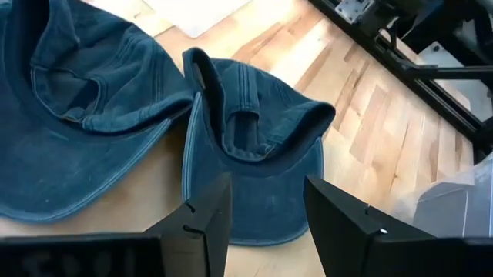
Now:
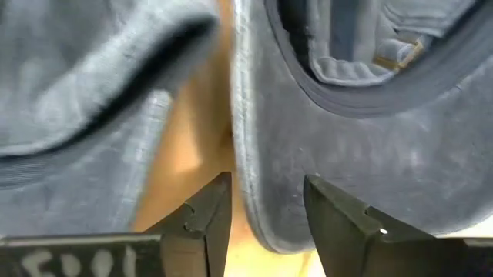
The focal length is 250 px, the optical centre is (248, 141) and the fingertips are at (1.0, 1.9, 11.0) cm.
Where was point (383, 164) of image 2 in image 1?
[257, 201]
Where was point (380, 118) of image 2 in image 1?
[257, 178]
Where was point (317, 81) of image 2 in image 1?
[225, 154]
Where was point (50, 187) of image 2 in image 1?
[110, 145]
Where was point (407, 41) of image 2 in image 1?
[270, 144]
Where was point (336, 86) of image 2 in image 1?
[235, 158]
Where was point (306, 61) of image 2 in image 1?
[220, 144]
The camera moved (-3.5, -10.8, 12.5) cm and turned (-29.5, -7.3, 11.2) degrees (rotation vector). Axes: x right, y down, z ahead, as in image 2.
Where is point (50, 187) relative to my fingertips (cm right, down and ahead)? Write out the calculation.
Same point in image 1: (110, 145)
Lens distortion: small
Without the rotation = (110, 145) rotated by (29.5, 7.3, -11.2) degrees = (128, 37)
Disparity in y = 37 - 187 = -150 px
Pixels from centre = 37 - 141 = -104 px
Depth = (focal length * move down - pixels from centre * move ahead) / disparity = (250 * (-10.8) - (-104) * 12.5) / (-150) = (-2700 - (-1300)) / (-150) = -1400 / (-150) = 9.3 cm
Right of the camera = (x - centre x) * depth / focal length = (50 - 248) * 9.3 / 250 = -7.4 cm
Down from the camera = (y - centre y) * depth / focal length = (187 - 141) * 9.3 / 250 = 1.7 cm
From the fingertips = (right, down, depth) - fingertips = (-7.4, 1.7, 9.3) - (1.0, 1.9, 11.0) = (-8.4, -0.2, -1.7) cm
Is that point where the fingertips would close? no
